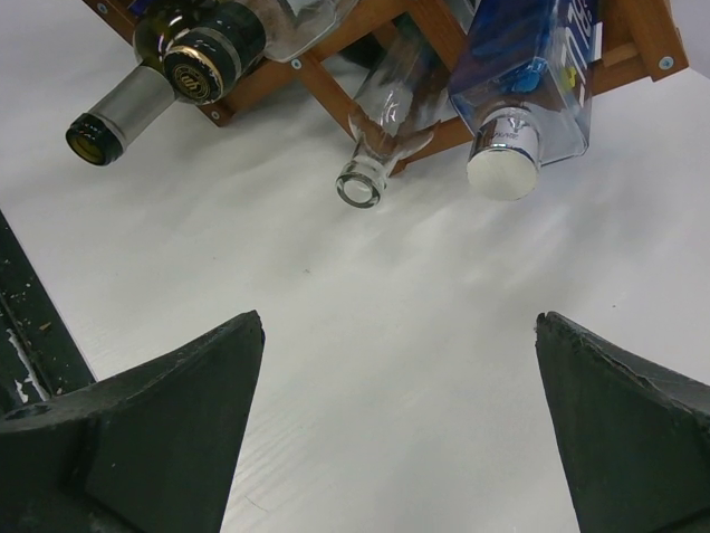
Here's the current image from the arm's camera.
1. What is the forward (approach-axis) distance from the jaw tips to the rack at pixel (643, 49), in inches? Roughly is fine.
approximately 8 in
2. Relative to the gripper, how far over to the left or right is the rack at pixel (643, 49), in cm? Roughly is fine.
14 cm to the right
